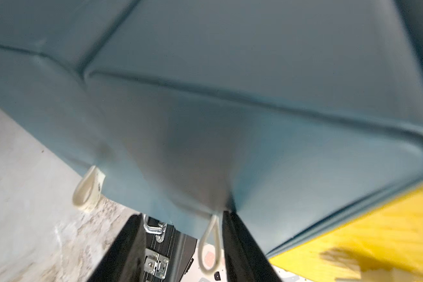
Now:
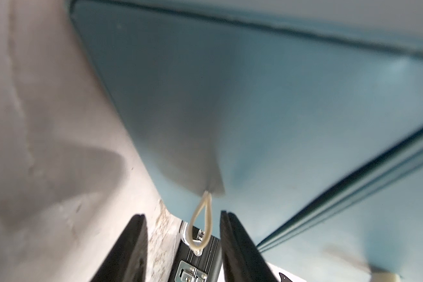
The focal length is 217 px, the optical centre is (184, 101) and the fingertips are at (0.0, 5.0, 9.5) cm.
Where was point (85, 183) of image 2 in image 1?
out of view
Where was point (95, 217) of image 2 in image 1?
[1, 187]
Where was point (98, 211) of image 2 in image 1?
[4, 182]
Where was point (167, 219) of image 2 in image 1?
[112, 205]
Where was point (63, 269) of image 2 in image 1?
out of view
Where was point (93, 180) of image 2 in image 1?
out of view
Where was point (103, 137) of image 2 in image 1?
out of view
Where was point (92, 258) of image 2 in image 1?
[4, 220]
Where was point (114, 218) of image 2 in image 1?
[27, 191]
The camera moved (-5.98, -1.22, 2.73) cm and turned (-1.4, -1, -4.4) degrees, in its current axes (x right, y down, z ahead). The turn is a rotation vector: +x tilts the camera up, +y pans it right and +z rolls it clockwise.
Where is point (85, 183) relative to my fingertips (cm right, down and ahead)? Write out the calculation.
In image 1: out of view, so can't triangulate
Estimated depth ≈ 7.6 cm
Right of the camera ≈ -3.4 cm
Down from the camera ≈ 2.7 cm
Offset = (right, down, depth) − fingertips = (-3.4, 2.7, 7.6) − (0.0, 5.0, 9.5) = (-3.4, -2.3, -1.9) cm
Between the fingers? no
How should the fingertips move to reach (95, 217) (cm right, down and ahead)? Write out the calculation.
In image 1: (1, 187)
Lens distortion: small
With the camera's turn undone = (1, 187) rotated by (1.4, 1, 4.4) degrees = (3, 166)
Disparity in x = 3 − 95 = -92 px
Pixels from centre = 3 − 184 = -181 px
Depth = (focal length × move right − pixels from centre × move ahead) / disparity = (217 × (-5.98) − (-181) × 2.73) / (-92) = (-1297.66 − (-494.13)) / (-92) = -803.53 / (-92) = 8.7 cm
Right of the camera ≈ -3.6 cm
Down from the camera ≈ 4.4 cm
Offset = (right, down, depth) − fingertips = (-3.6, 4.4, 8.7) − (0.0, 5.0, 9.5) = (-3.6, -0.6, -0.8) cm
Between the fingers? maybe
